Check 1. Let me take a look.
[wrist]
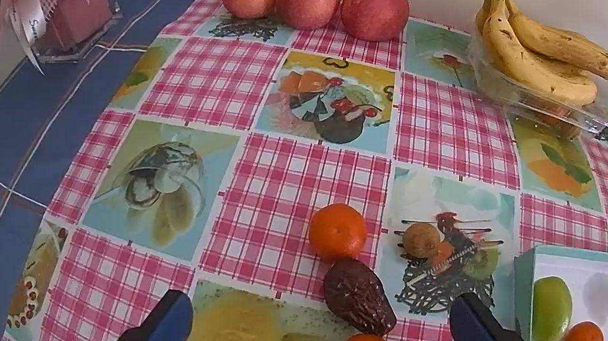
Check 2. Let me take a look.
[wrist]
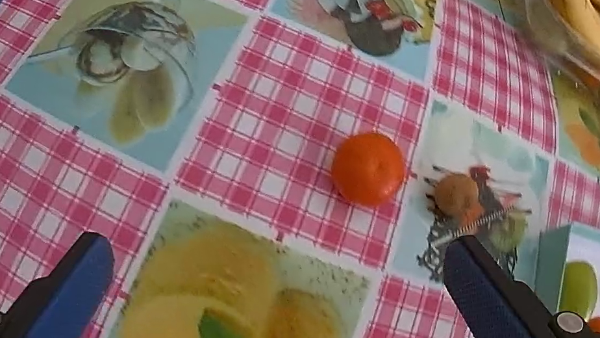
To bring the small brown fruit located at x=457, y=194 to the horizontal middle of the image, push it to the left.
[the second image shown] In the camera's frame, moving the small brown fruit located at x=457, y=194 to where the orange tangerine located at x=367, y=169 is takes 2.3 inches to the left, 0.7 inches up and 0.6 inches back.
